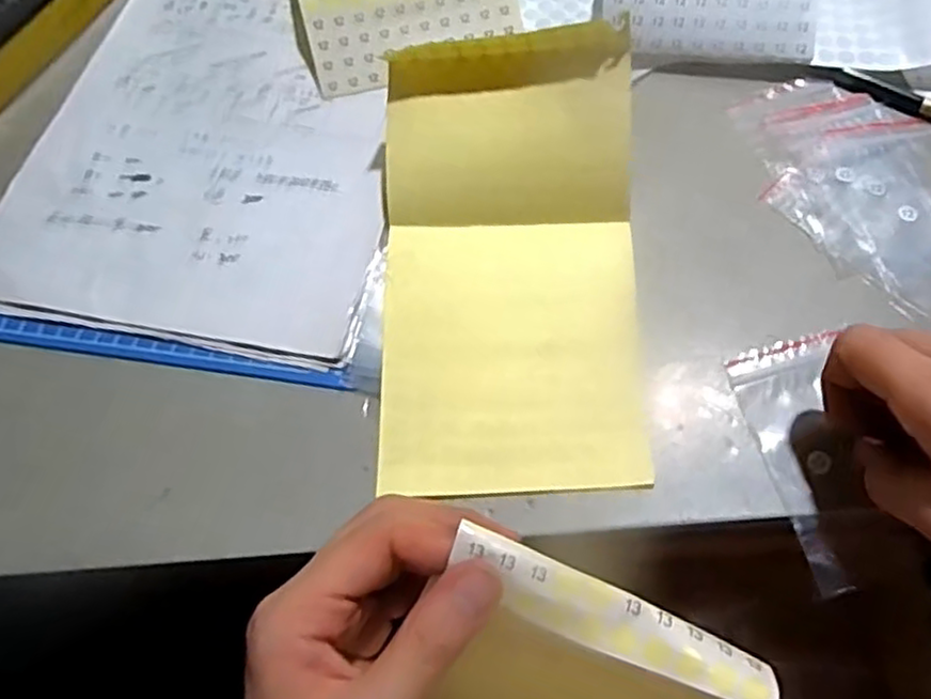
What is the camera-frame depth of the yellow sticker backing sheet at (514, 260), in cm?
34.4
